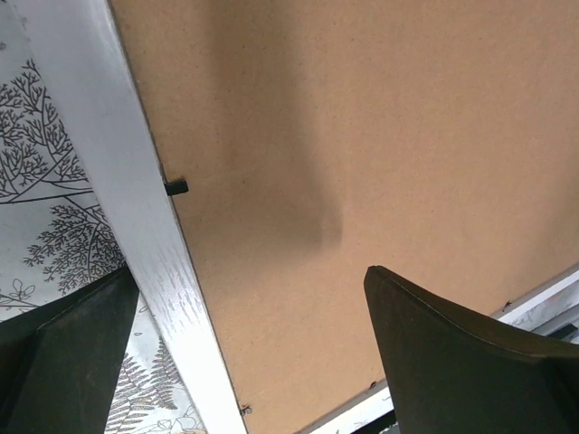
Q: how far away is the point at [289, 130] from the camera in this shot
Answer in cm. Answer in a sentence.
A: The point at [289, 130] has a depth from the camera of 13.4 cm.
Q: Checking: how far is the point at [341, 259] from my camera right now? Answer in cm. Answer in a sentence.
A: The depth of the point at [341, 259] is 18.1 cm.
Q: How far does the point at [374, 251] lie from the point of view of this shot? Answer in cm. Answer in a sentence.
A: In camera coordinates, the point at [374, 251] has a depth of 19.0 cm.
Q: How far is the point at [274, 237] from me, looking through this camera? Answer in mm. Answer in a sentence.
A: From the viewpoint of this photo, the point at [274, 237] is 154 mm away.
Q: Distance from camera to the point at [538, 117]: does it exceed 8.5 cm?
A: Yes
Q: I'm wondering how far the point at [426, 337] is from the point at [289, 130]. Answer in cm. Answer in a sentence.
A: The Euclidean distance from the point at [289, 130] to the point at [426, 337] measures 7.7 cm.
